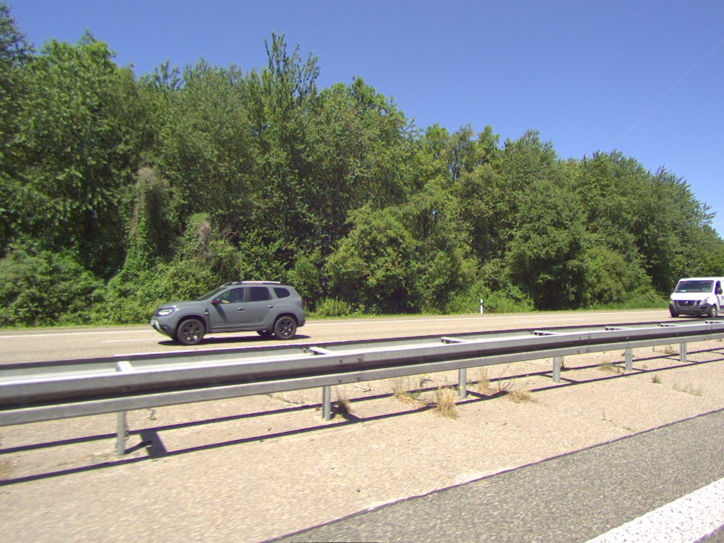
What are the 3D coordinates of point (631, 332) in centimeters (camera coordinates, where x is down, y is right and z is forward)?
(95, 433, 735)

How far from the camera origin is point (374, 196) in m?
35.0

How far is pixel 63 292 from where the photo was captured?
71.5 ft

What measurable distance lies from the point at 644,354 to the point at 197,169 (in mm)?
25754

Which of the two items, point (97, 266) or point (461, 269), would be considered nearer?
point (97, 266)

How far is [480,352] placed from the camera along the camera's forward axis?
5.63 m

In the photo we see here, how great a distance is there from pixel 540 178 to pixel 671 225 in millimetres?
28147

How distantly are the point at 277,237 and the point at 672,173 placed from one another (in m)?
59.1

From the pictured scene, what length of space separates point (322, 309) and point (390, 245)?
60.7 feet

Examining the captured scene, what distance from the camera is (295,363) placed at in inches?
162

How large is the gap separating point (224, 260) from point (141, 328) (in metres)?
11.2

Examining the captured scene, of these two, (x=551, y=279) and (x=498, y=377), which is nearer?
(x=498, y=377)

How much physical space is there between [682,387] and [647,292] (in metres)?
55.8

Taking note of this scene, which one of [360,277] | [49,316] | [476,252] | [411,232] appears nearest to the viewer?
[49,316]

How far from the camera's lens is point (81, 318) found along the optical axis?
22043mm

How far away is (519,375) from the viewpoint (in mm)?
7147

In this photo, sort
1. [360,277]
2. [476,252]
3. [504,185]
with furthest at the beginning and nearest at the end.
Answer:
[504,185] → [476,252] → [360,277]

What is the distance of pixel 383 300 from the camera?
1267 inches

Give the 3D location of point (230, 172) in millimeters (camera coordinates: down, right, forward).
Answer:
(-6023, -8356, 27938)

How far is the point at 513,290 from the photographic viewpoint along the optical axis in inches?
1653

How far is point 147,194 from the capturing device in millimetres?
24407

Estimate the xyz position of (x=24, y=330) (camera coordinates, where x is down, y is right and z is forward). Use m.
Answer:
(2.06, -12.36, 15.75)

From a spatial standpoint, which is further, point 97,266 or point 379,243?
point 379,243
